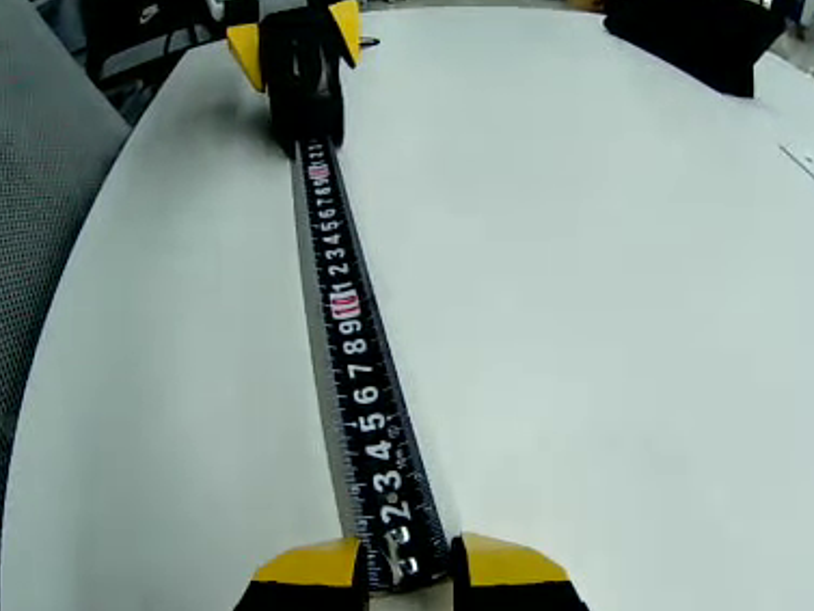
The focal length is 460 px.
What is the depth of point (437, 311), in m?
0.184
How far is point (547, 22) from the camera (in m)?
0.506
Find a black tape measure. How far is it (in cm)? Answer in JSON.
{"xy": [372, 441], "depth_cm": 13.3}
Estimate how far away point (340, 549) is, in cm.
9.6
